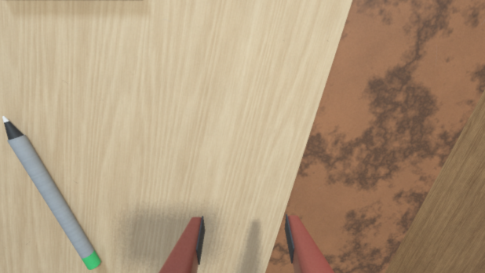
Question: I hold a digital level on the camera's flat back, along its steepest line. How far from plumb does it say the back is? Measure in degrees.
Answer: 72°.

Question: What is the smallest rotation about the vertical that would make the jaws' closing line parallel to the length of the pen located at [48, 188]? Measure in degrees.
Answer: 75°.

